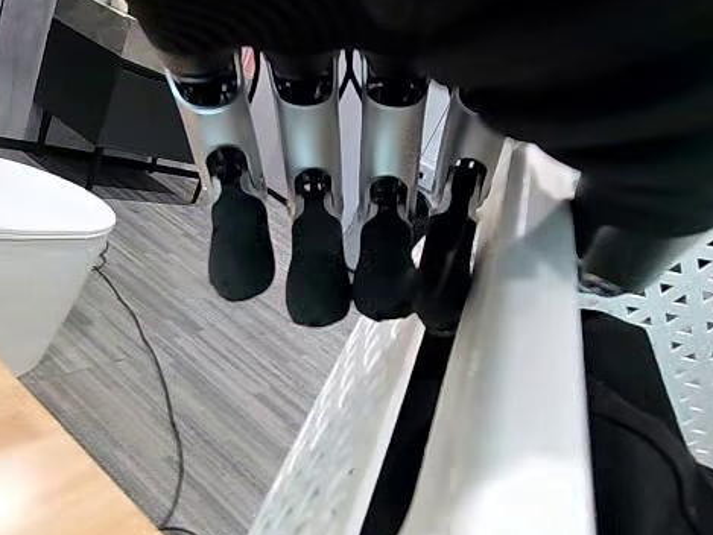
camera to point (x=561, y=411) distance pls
Around 6.9 centimetres.
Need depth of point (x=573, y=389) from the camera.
Around 7.3 centimetres.
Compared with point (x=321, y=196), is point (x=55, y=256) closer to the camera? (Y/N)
N.
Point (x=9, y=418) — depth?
Around 42.0 centimetres.
